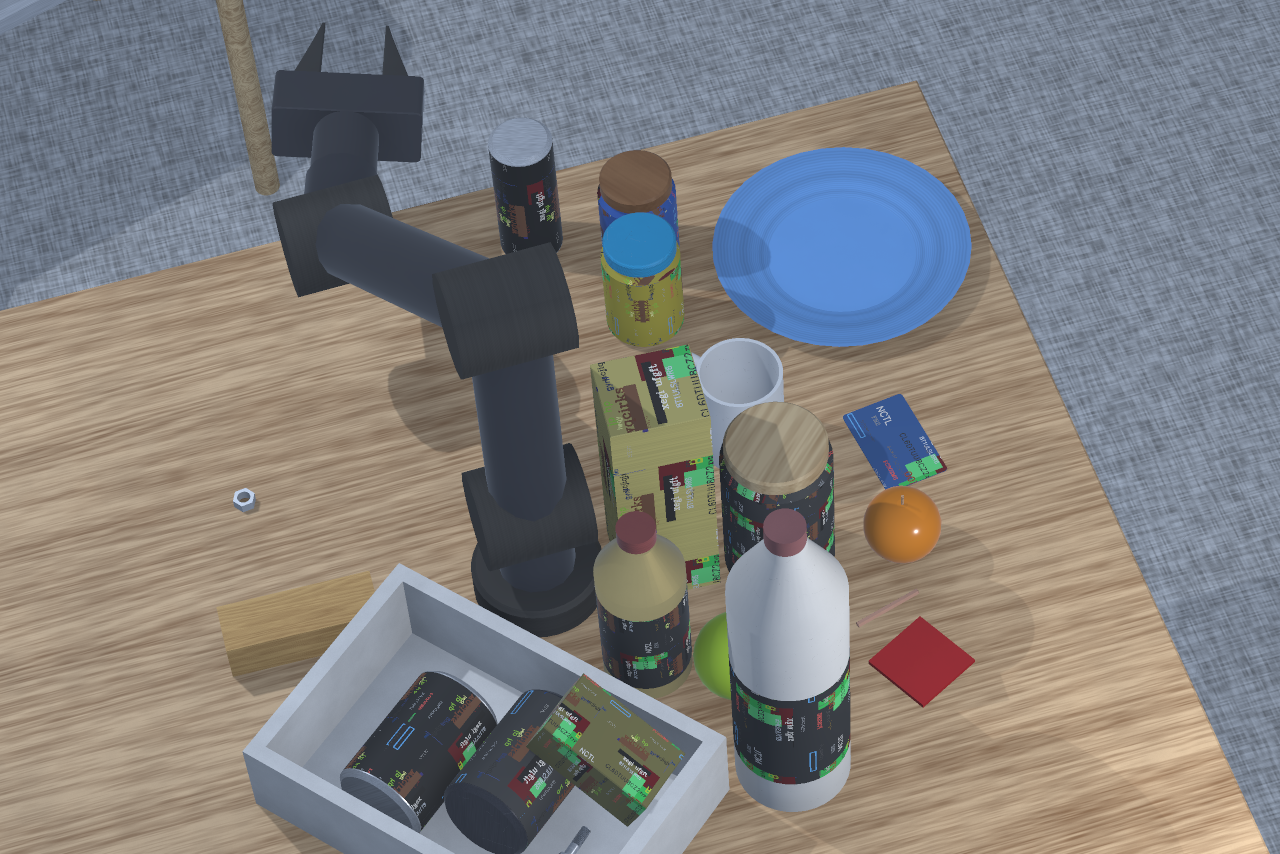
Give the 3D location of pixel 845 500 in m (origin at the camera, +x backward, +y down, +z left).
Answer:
(-2.892, 0.059, -0.164)

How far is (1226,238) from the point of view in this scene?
3942mm

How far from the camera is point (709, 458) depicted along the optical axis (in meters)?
2.717

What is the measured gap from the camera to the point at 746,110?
13.420 ft

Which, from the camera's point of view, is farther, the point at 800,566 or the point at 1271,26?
the point at 1271,26

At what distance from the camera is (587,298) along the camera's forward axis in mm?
3031

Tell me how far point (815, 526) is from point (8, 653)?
64.5cm

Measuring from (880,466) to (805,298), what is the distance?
18.2 centimetres

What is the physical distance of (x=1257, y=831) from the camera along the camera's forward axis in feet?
8.830

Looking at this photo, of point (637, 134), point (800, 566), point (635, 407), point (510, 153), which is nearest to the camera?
point (800, 566)

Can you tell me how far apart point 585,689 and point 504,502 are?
0.528 ft

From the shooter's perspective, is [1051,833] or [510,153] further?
[510,153]

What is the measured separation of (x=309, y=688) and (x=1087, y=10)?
1.759 m

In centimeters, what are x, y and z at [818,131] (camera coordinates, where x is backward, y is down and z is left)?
(-312.9, -25.6, -15.5)

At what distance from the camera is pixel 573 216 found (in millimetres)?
3086

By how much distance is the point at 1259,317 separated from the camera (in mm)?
3874

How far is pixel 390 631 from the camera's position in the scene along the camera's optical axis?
110.12 inches
